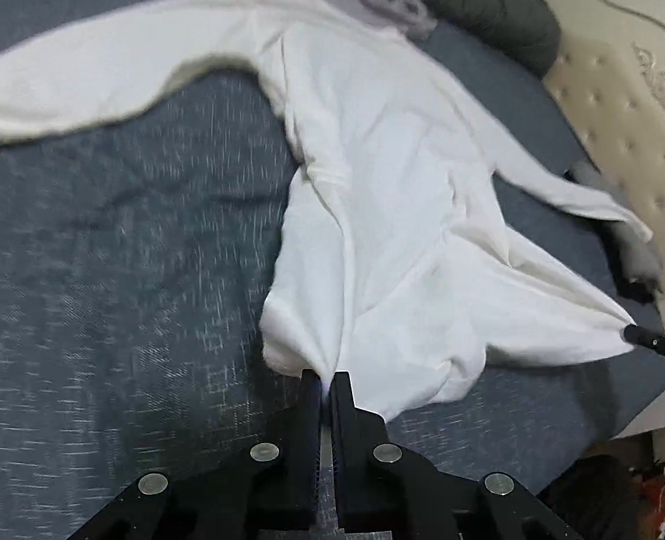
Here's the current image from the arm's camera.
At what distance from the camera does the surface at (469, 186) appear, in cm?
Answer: The camera is 40.3cm from the surface at (469, 186).
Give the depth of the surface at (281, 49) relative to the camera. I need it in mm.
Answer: The depth is 342mm.
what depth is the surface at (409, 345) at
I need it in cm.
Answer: 25.2cm.
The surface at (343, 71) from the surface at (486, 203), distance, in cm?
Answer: Around 22.9cm, point to point.
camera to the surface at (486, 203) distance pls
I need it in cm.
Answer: The surface at (486, 203) sits about 39.7cm away.
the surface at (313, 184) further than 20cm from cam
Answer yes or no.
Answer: Yes.
